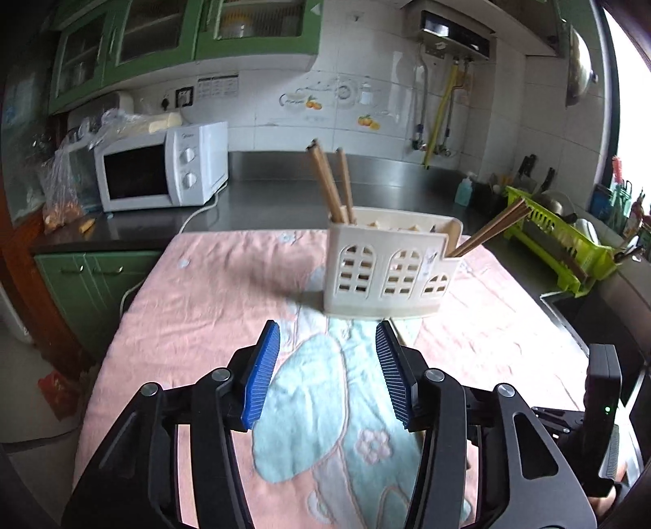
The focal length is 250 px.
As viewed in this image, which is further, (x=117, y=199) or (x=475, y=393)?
(x=117, y=199)

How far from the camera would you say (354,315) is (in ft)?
1.15

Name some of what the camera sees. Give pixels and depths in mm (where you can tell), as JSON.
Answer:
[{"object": "cream utensil holder", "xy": [391, 269], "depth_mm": 308}, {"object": "soap bottle", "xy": [464, 191], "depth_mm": 964}, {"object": "white microwave", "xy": [163, 171], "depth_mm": 588}, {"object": "steel counter", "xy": [277, 195], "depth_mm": 807}, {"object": "green dish rack", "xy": [562, 240]}, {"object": "pink towel", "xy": [212, 293], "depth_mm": 363}]

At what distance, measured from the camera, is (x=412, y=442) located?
20.1cm

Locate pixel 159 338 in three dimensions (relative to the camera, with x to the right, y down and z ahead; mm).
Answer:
(-226, 101, 271)

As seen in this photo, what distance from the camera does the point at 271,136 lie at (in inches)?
35.91

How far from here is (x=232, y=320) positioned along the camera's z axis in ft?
1.06

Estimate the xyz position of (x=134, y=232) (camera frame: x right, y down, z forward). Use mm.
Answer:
(-538, -84, 541)

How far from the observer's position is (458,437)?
4.9 centimetres

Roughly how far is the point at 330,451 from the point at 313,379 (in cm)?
8.8

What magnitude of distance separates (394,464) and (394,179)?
1.09 m

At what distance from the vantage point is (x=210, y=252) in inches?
18.14

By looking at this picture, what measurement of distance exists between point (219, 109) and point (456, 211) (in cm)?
104.0

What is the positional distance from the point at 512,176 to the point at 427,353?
114.2 centimetres

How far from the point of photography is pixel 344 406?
0.780ft

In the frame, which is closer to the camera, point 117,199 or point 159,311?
point 159,311

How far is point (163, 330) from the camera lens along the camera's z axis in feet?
0.93

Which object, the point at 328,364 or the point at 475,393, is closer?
the point at 475,393
